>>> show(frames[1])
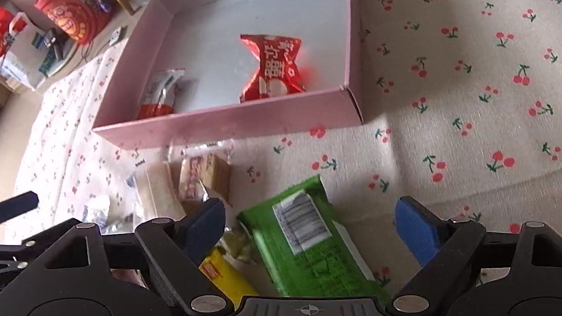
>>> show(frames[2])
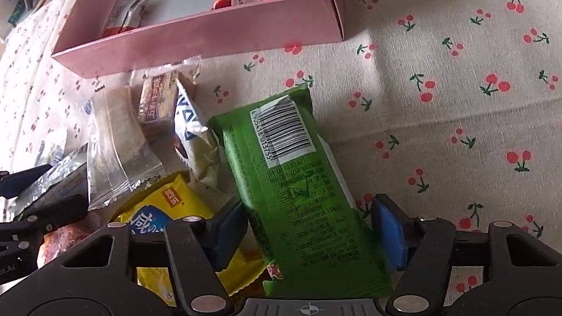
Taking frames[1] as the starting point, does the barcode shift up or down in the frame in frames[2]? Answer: Up.
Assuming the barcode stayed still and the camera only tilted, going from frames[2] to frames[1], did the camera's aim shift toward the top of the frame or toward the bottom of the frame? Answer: Toward the top of the frame.
